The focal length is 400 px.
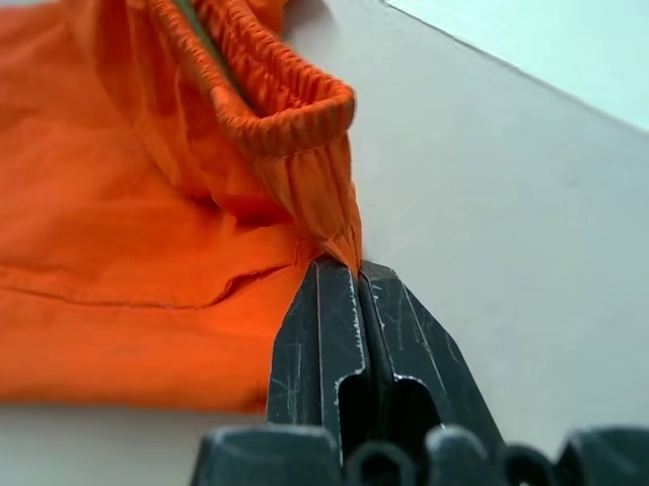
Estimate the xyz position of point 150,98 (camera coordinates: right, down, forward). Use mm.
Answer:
(-73, -62, 172)

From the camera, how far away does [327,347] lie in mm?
60

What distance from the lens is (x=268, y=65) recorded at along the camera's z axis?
9.6cm

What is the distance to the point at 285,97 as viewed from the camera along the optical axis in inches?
3.50

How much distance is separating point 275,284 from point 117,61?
0.470 ft

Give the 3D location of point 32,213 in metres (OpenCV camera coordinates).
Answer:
(-0.115, -0.012, 0.158)

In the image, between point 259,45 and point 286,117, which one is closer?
point 286,117

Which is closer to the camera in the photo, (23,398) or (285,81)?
(285,81)

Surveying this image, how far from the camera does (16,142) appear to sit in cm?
18.9

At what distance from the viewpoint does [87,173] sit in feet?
0.56

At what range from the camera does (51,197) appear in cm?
16.2

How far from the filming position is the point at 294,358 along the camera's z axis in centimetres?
6.0

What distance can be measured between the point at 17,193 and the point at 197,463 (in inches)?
6.99

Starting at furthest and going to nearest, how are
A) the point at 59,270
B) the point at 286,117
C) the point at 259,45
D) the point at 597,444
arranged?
the point at 59,270
the point at 259,45
the point at 286,117
the point at 597,444

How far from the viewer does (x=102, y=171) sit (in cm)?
17.0

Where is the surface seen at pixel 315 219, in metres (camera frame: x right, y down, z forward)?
(-0.001, -0.004, 0.077)

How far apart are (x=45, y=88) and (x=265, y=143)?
19.2 cm

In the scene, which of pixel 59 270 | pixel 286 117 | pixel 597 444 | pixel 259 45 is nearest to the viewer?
pixel 597 444

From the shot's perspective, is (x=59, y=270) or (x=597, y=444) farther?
(x=59, y=270)

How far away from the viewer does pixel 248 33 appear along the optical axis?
105 millimetres

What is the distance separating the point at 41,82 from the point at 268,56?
170 mm

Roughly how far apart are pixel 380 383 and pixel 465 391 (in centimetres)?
1.2

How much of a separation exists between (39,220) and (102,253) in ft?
0.10
